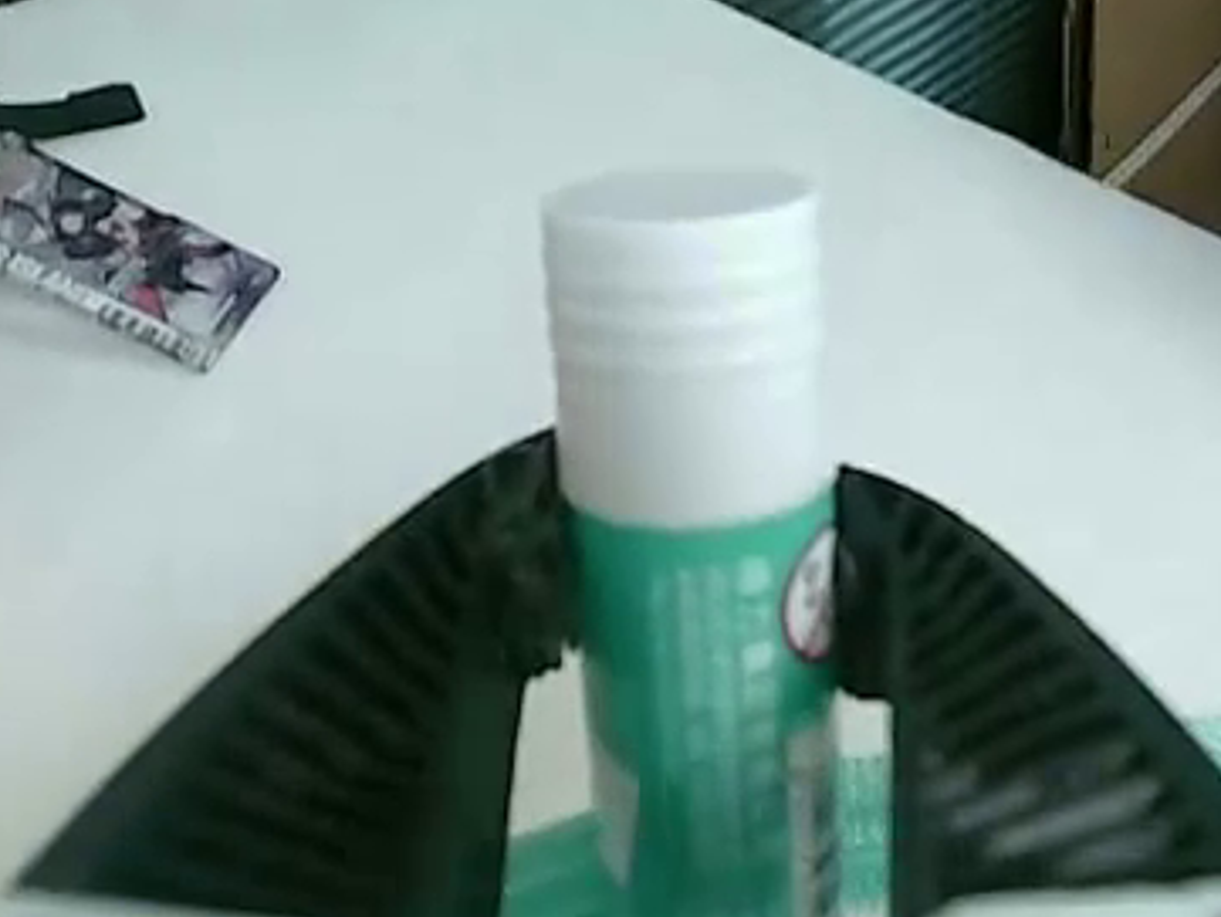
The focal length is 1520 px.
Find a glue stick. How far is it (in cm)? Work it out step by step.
Location: (691, 350)
Edges: (582, 623), (829, 607)
Span in the image = √((829 - 582)² + (623 - 607)²) = 248 px
True span ≈ 2.0 cm
Distance = focal length · true span / span in the image = 1520 · 2.0 / 248 = 12.3 cm
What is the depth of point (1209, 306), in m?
0.49
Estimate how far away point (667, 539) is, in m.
0.12
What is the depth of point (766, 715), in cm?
12.6
